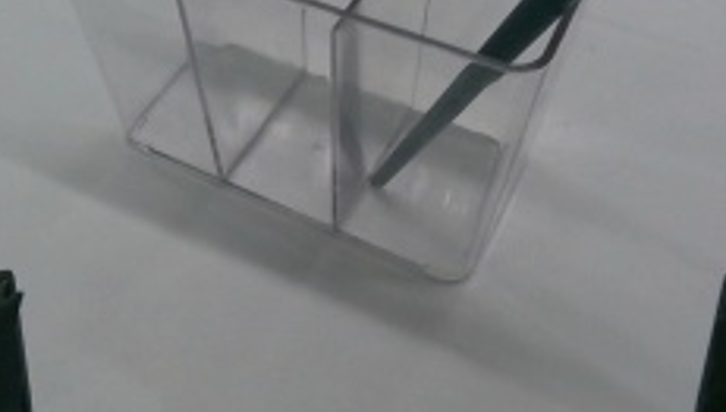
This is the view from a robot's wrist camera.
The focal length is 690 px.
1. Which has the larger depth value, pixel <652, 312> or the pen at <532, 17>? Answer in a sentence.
It's pixel <652, 312>.
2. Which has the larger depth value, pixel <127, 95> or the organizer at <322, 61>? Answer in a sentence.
It's pixel <127, 95>.
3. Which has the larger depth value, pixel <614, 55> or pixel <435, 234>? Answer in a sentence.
It's pixel <614, 55>.
